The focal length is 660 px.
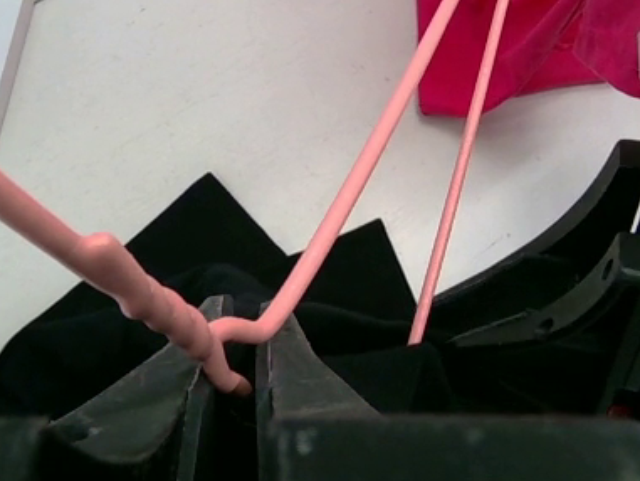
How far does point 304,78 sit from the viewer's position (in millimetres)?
539

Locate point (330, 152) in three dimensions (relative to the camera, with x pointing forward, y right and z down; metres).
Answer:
(0.517, 0.007, -0.069)

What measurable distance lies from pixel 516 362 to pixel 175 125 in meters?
0.35

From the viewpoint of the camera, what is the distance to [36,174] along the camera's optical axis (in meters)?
0.48

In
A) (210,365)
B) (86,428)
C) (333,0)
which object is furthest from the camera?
(333,0)

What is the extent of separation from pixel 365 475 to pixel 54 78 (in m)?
0.54

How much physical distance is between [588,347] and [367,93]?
35.4cm

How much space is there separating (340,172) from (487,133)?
12.7 cm

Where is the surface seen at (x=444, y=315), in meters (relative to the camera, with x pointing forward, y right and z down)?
(0.299, 0.055, 0.033)

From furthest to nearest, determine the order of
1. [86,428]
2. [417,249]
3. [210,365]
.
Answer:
[417,249] → [210,365] → [86,428]

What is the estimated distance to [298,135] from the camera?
519mm

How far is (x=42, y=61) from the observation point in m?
0.52

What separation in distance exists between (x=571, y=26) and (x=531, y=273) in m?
0.27

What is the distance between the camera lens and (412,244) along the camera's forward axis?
1.631 feet

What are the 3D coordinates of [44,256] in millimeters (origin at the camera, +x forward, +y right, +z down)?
(458, -197, 11)

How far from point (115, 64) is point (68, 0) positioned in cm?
7.8

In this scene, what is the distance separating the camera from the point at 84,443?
0.07 metres

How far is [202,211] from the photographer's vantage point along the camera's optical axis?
19.03 inches

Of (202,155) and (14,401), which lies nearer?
(14,401)

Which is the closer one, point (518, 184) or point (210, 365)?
point (210, 365)

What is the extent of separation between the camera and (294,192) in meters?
0.50

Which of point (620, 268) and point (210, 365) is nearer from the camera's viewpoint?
point (210, 365)

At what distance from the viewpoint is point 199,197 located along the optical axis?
487 millimetres
